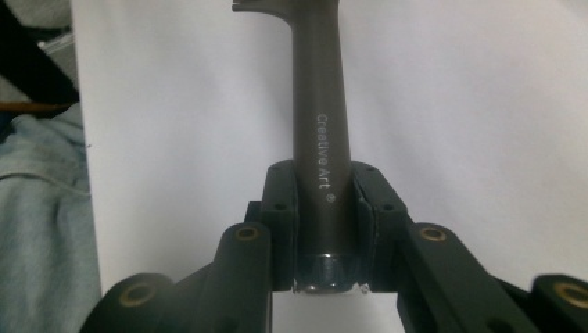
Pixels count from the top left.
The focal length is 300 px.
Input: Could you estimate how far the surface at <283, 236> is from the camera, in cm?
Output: I'd say 6.8 centimetres.
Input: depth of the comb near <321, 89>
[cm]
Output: It's 9.0 centimetres away.
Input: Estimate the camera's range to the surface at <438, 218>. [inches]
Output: Roughly 5.7 inches.
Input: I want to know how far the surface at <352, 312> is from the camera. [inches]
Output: Around 5.4 inches.
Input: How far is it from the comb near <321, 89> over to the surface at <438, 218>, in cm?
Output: The distance is about 9.7 centimetres.
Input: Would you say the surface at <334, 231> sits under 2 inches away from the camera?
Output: no
